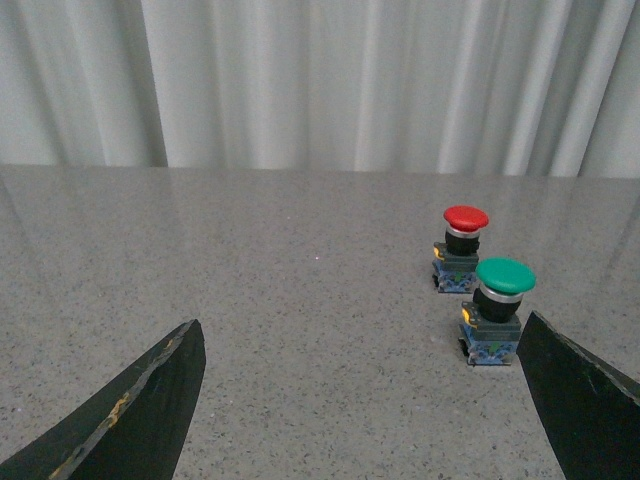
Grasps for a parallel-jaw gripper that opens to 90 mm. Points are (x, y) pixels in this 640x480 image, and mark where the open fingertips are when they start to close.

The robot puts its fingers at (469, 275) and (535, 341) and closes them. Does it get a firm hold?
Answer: Yes

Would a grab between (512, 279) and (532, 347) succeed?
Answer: Yes

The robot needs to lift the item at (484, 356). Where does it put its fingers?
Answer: [[453, 293], [541, 319]]

